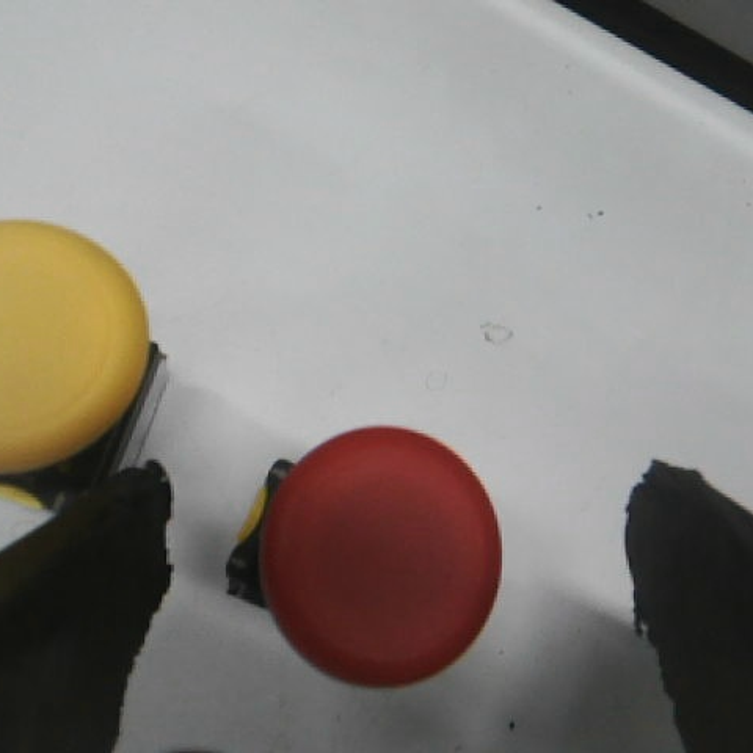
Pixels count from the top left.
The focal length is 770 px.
estimated width of the round red domed button cap (millimeters)	38
the round red domed button cap depth from viewpoint (millimeters)	120
the round red domed button cap located at [381, 548] → the yellow button located at [25, 336] length (millimeters)	62
